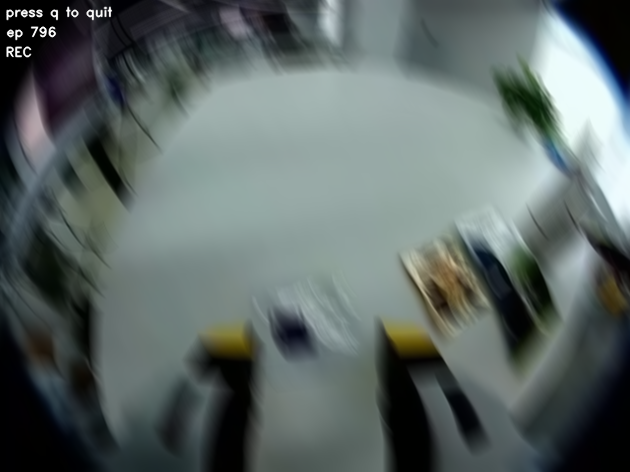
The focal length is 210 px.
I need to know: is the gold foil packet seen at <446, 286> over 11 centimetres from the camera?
Yes

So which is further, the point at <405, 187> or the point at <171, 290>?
The point at <405, 187>

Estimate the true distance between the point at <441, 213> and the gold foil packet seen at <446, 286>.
~8 centimetres

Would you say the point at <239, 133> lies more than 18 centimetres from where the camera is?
Yes

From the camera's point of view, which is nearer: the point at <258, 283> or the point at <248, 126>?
The point at <258, 283>

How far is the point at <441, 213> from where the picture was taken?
~19 centimetres

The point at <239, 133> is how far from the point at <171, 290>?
~24 centimetres

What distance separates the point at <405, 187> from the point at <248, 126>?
~25 centimetres

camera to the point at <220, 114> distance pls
~32 centimetres

